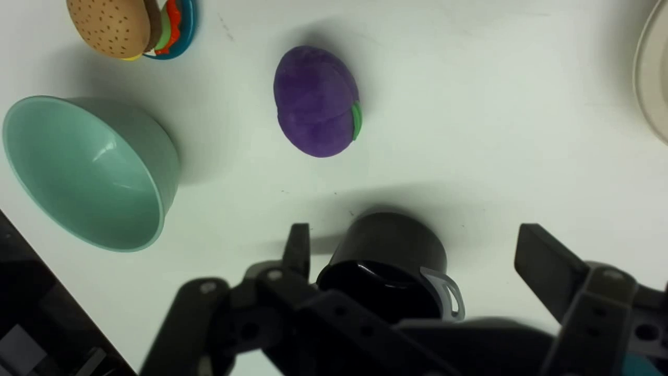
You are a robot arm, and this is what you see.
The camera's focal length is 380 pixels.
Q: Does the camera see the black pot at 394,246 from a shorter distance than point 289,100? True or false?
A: False.
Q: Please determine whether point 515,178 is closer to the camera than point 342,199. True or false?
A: True.
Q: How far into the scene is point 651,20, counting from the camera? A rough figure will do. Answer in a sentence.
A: From the viewpoint of this photo, point 651,20 is 22 centimetres away.
